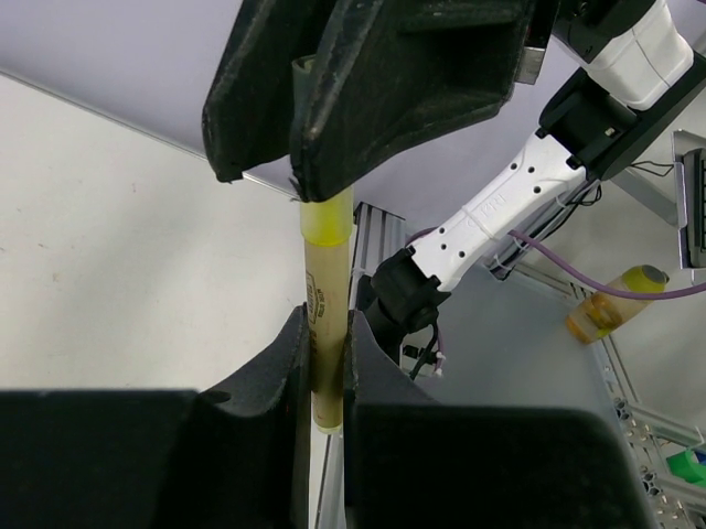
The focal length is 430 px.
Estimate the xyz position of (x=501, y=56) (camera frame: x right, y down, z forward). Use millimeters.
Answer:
(39, -55, 111)

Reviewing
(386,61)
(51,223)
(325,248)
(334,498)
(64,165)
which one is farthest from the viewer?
(64,165)

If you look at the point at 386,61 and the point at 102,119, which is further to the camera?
the point at 102,119

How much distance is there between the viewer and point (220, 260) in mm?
581

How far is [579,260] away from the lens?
890mm

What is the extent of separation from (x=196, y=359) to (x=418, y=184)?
0.484 meters

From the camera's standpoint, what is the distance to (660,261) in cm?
86.9

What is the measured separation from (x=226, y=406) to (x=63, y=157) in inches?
25.86

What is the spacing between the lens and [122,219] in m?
0.556

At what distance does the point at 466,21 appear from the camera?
0.309ft

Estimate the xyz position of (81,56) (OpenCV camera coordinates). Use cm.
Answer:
(-42.0, -32.8, 66.4)

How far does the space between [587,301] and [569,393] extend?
0.692ft

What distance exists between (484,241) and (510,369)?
313 mm

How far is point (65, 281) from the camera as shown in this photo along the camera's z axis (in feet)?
1.540

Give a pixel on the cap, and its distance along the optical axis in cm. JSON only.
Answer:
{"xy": [328, 220], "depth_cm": 9.9}

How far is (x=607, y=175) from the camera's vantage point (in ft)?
1.391

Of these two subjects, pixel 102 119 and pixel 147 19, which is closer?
pixel 147 19

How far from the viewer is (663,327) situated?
896 mm
